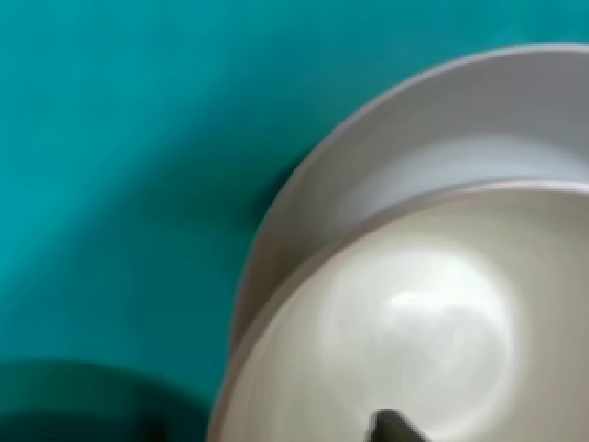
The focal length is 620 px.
What depth would a depth sensor at the camera report for the point at (67, 123)? Round it.
16 centimeters

Need depth of the point at (196, 188) from the camera. Round it.
16 centimeters

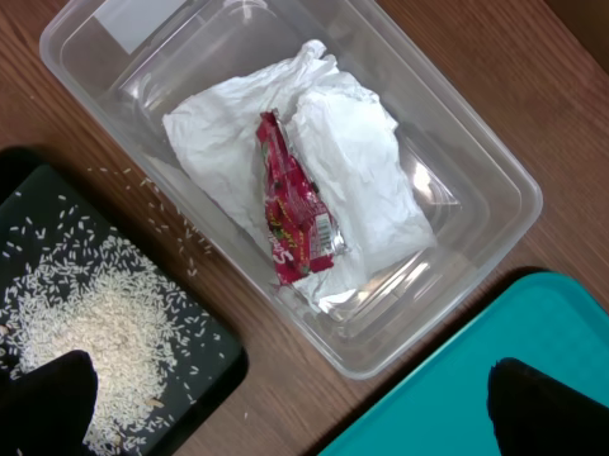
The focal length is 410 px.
What depth would a depth sensor at the camera report for the red wrapper at (293, 217)? Round it.
32 centimeters

Need depth of the crumpled napkin at (359, 165) from the camera. Round it.
35 centimeters

